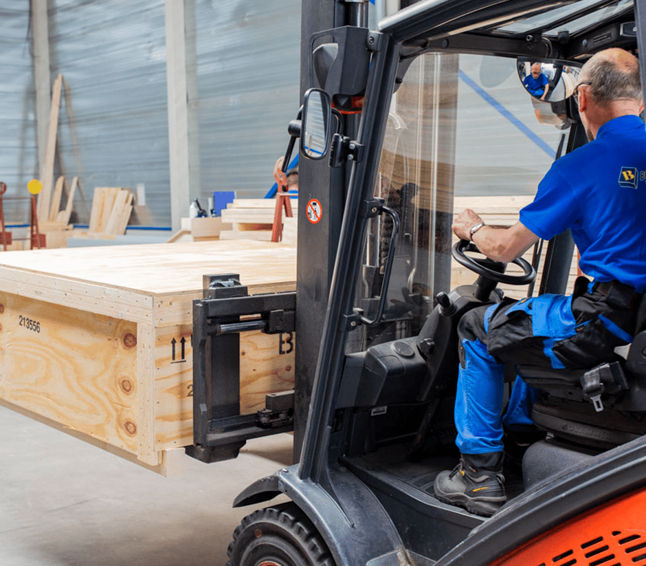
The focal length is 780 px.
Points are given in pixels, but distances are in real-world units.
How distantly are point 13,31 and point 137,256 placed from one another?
13328mm

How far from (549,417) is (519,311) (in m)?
0.30

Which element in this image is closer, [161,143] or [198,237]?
[198,237]

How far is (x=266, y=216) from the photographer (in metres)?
8.02

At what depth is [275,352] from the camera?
10.5 ft

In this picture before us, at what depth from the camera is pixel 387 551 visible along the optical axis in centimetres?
245

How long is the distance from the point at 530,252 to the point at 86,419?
6.34ft

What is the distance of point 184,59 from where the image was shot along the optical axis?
11.9 m

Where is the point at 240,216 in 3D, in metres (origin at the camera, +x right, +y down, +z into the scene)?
(-0.87, -0.70, 8.23)

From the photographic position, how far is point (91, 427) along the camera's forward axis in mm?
3231

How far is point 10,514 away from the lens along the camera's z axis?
4.62 meters

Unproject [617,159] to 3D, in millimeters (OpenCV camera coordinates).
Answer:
(751, -316, 1990)

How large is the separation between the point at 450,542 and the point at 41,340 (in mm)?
2116

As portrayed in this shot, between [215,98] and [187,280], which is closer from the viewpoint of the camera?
[187,280]

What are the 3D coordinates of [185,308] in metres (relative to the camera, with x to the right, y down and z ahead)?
(-0.51, 0.09, 2.89)

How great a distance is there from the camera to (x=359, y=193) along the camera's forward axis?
235 centimetres

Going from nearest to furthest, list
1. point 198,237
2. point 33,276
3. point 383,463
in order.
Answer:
1. point 383,463
2. point 33,276
3. point 198,237

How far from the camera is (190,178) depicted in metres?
12.0

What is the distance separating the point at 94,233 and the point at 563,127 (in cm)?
1181

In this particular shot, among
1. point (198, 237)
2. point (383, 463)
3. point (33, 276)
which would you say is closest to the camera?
point (383, 463)

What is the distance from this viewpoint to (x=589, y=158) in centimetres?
202

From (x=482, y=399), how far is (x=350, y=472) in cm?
59

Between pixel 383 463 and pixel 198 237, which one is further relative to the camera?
pixel 198 237
